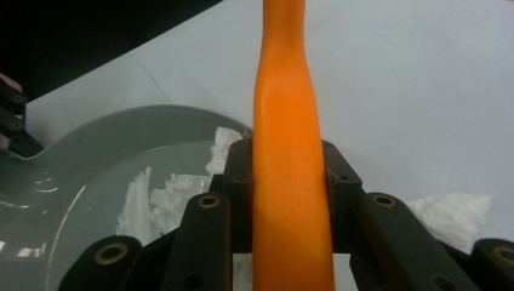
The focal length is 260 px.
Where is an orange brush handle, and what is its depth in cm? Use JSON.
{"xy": [293, 267], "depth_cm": 7.1}
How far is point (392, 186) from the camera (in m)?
0.16
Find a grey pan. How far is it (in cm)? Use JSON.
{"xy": [63, 186], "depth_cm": 20.0}
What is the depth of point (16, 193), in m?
0.19
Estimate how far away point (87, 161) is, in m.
0.20
